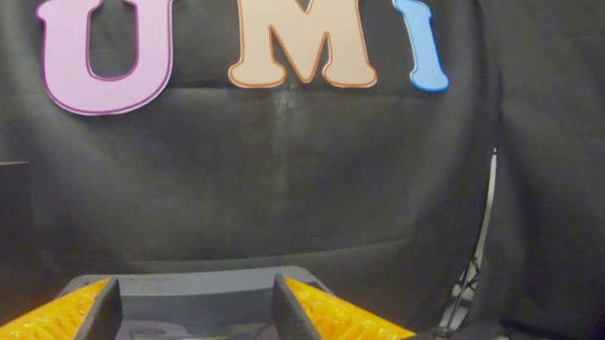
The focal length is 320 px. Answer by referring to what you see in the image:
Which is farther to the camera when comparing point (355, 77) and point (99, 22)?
point (355, 77)

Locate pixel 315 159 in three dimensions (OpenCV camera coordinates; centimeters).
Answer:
(2.4, -2.2, 57.6)

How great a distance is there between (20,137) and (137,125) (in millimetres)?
212

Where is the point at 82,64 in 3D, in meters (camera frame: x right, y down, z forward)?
(-0.347, -0.203, 0.400)

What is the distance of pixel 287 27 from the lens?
1.772 ft

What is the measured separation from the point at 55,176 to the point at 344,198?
519 mm

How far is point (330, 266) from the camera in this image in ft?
1.983

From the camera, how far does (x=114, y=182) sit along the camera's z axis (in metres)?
0.440

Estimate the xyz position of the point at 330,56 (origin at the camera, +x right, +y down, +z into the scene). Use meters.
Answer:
(0.066, -0.245, 0.579)

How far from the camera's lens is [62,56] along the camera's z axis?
38.3 cm

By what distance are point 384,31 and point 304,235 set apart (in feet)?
1.739

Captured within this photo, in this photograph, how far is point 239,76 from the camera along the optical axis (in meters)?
0.507

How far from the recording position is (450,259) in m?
0.763

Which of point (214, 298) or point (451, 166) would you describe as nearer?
point (214, 298)

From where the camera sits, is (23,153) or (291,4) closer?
(23,153)

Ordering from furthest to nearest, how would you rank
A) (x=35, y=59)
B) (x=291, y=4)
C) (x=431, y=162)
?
(x=431, y=162), (x=291, y=4), (x=35, y=59)

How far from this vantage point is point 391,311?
68.8 cm

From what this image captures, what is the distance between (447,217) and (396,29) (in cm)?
52.1

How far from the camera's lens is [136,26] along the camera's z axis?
435 millimetres

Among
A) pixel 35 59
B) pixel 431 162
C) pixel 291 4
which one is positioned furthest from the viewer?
pixel 431 162

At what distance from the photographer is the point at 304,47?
1.820 feet

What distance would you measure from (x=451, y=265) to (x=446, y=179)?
0.272 m

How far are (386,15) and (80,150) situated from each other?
725 millimetres
